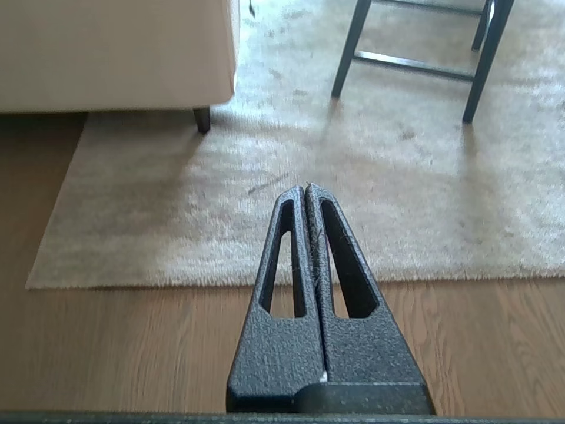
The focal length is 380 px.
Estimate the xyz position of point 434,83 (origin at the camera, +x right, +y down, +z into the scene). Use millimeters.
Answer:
(454, -384, 1144)

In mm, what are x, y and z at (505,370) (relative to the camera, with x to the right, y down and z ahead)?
(408, 289, 697)

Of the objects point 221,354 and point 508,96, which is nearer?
point 221,354

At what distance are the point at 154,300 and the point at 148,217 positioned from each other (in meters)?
0.20

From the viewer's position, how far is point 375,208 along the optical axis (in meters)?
0.89

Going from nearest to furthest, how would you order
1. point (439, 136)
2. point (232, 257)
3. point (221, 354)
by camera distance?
1. point (221, 354)
2. point (232, 257)
3. point (439, 136)

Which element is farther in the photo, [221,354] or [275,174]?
[275,174]

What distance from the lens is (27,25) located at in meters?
0.70

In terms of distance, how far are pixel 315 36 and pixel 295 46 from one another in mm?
94

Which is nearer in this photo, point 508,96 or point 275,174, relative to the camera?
point 275,174

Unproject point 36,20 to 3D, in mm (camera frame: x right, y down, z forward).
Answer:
(-460, -358, 695)

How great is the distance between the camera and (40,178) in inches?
37.13

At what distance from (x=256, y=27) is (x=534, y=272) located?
43.73 inches

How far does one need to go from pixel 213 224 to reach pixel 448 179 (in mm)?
581

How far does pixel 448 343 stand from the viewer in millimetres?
719

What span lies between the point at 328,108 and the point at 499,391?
2.561 feet

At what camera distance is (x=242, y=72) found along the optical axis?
3.789ft

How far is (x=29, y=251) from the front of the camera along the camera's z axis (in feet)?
2.71

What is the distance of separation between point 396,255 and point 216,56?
566mm

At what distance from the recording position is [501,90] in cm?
113.3

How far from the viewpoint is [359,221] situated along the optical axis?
0.87m

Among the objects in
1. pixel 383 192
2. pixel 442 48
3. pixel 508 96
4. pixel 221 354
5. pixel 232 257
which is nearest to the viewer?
pixel 221 354

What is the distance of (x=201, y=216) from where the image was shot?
87.4cm
